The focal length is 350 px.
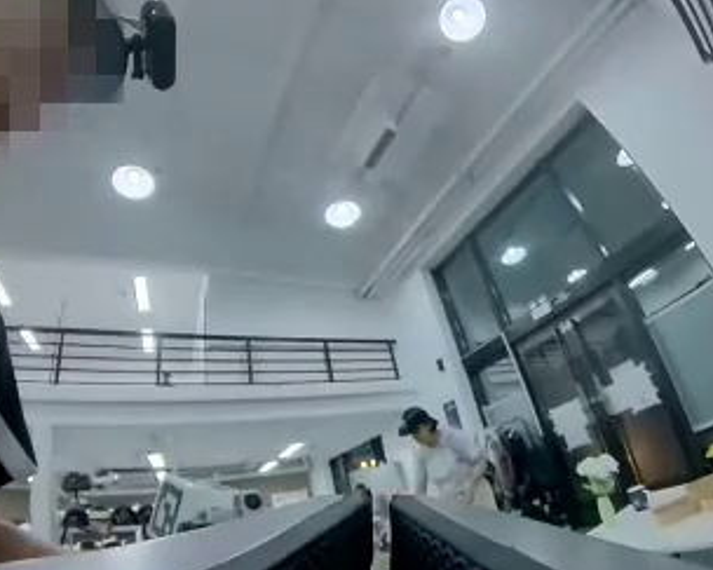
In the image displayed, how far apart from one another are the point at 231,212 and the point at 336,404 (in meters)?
3.268

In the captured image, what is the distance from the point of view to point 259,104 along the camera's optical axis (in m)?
4.115

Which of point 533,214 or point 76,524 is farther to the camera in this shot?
point 533,214

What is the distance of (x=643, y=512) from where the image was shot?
901 mm

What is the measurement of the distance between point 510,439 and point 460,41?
4.744m

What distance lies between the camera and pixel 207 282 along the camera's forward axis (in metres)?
5.577

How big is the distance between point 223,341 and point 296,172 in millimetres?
2616

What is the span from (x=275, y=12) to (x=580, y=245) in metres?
4.266

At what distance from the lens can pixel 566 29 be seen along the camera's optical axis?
3369mm

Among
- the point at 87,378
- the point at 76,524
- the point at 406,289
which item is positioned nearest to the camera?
the point at 76,524

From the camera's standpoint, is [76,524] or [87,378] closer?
[76,524]

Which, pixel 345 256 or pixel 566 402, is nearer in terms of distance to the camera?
pixel 566 402

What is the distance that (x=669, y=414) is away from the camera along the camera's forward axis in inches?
100.69

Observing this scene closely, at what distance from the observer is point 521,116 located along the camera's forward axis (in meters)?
4.013

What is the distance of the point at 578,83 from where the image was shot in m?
3.529

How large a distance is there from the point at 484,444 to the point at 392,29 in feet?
16.599

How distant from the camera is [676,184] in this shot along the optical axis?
2.558 meters

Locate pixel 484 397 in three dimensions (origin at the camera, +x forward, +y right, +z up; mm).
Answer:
(4664, 1810, -1581)

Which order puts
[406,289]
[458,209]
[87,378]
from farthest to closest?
[406,289], [458,209], [87,378]

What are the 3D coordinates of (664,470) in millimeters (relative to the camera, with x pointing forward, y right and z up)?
(2448, 3000, -1738)

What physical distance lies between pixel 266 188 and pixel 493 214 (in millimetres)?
3329

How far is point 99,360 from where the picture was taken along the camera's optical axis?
13.475ft

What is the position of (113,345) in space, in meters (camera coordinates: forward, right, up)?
(4.273, -3.278, -0.747)
